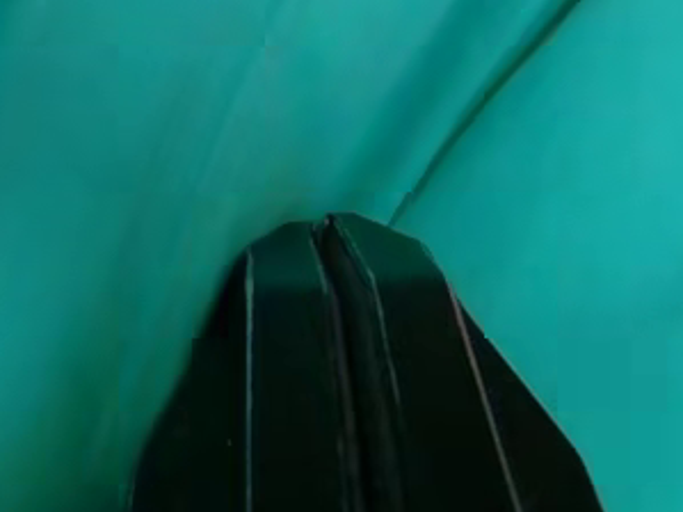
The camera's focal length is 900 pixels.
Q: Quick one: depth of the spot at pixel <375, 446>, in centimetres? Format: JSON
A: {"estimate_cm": 6.4}
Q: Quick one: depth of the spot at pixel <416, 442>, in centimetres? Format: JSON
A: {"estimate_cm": 6.4}
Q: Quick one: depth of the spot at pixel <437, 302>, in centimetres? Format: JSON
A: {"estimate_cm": 7.4}
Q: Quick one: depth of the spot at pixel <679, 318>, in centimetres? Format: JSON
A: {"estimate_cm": 9.8}
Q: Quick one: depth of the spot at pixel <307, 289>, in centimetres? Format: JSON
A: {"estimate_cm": 7.4}
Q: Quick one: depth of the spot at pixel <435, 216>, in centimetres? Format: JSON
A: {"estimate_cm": 9.6}
